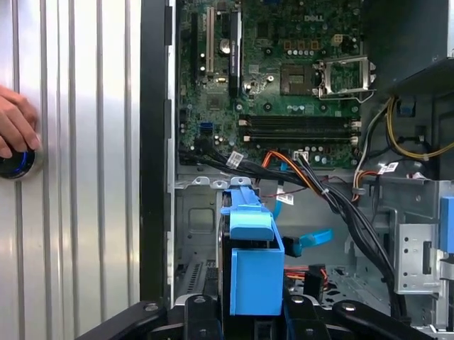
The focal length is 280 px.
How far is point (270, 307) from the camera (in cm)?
11.1
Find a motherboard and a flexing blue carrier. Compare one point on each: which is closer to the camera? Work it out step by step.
Motherboard: pixel (268, 78), depth ~ 37.6 cm
Flexing blue carrier: pixel (257, 267), depth ~ 11.0 cm
Compare the depths: 11.0 < 37.6
Answer: flexing blue carrier
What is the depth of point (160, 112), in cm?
22.3
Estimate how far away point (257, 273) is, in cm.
11.0
